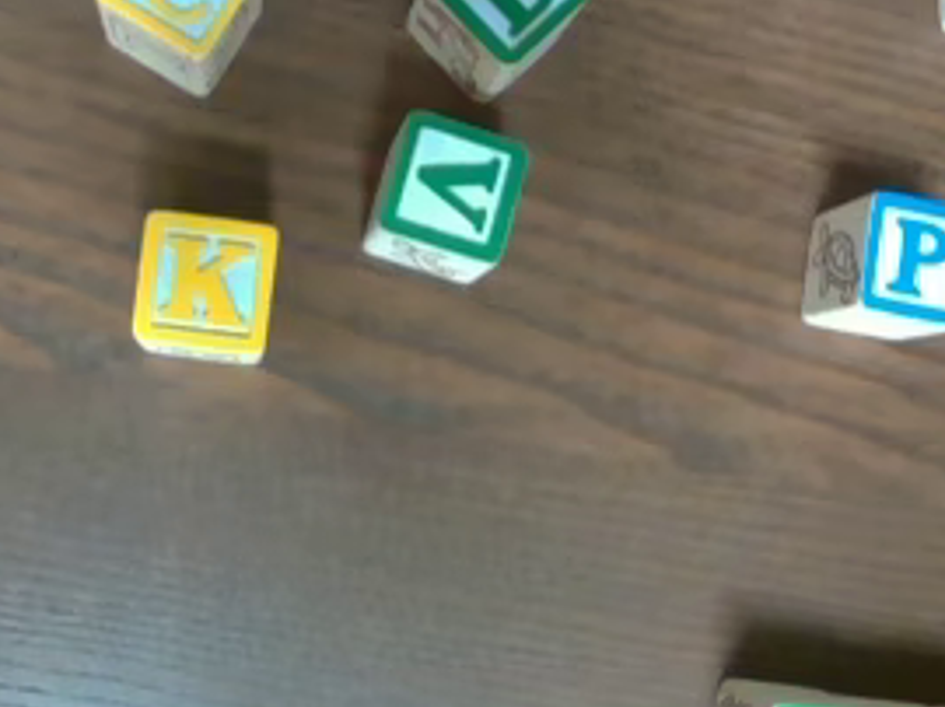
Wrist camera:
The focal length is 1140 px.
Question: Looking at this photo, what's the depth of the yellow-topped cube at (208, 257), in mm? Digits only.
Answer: 258

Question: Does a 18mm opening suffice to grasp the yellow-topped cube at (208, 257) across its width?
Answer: no

